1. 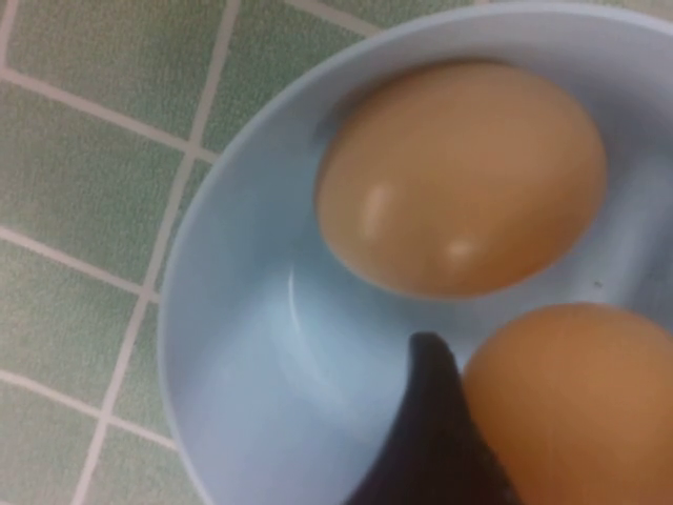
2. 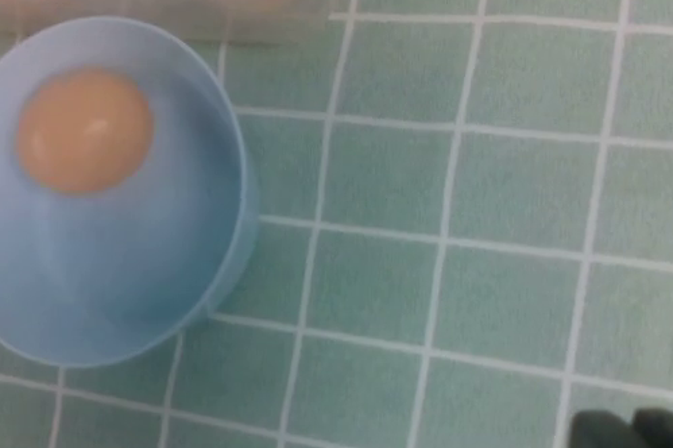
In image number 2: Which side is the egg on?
Left
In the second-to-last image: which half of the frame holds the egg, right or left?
Right
